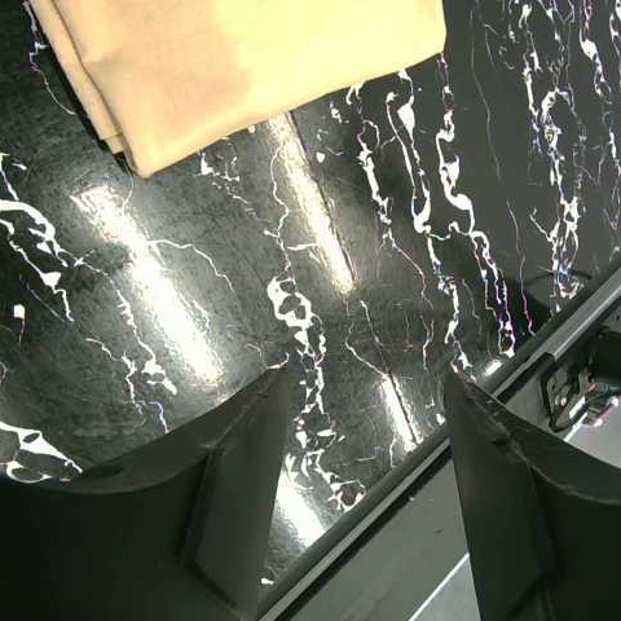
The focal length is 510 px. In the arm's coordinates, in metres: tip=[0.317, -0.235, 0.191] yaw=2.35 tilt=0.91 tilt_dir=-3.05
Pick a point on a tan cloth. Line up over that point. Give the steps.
Tan cloth: pixel (168, 76)
Going straight down, the gripper lands at: (170, 296)
Gap right in the picture ≈ 0.001 m
Gap up in the picture ≈ 0.112 m
Picture right, in the arm's axes = (cos(yaw), sin(yaw)) = (cos(2.35), sin(2.35)) = (-0.703, 0.711)
Picture up, in the arm's axes = (-sin(yaw), cos(yaw)) = (-0.711, -0.703)
Move = gap right × picture right + gap up × picture up = 0.001 × (-0.703, 0.711) + 0.112 × (-0.711, -0.703) = (-0.080, -0.078) m
Goal = tip + move = (0.317, -0.235) + (-0.080, -0.078) = (0.237, -0.313) m
Distance to move = √((-0.080)² + (-0.078)²) = 0.112 m
Lined up before the move (within 0.02 m)? 0.112 ≥ 0.02, so no
